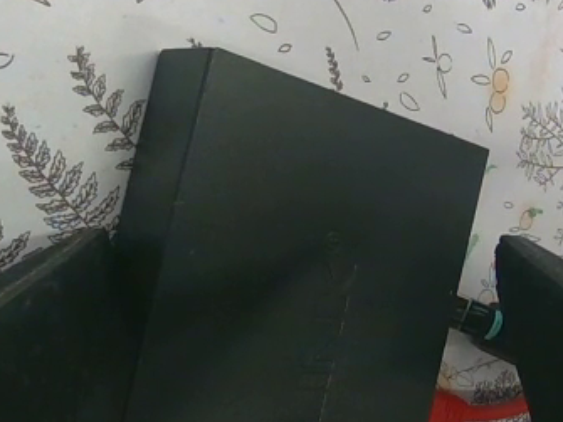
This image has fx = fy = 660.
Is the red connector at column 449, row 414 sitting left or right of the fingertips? right
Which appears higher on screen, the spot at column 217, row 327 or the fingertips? the fingertips
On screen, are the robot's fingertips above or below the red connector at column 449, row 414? above
